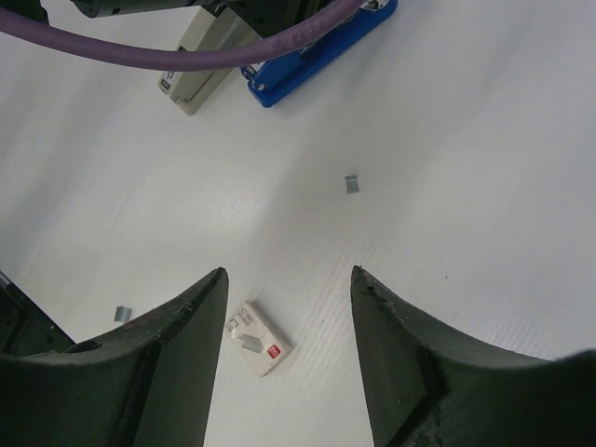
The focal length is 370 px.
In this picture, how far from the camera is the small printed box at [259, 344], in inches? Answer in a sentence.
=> The distance from the camera to the small printed box at [259, 344] is 11.3 inches.
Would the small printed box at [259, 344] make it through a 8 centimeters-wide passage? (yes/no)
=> yes
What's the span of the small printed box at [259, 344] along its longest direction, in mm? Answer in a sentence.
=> Tip to tip, the small printed box at [259, 344] measures about 53 millimeters.
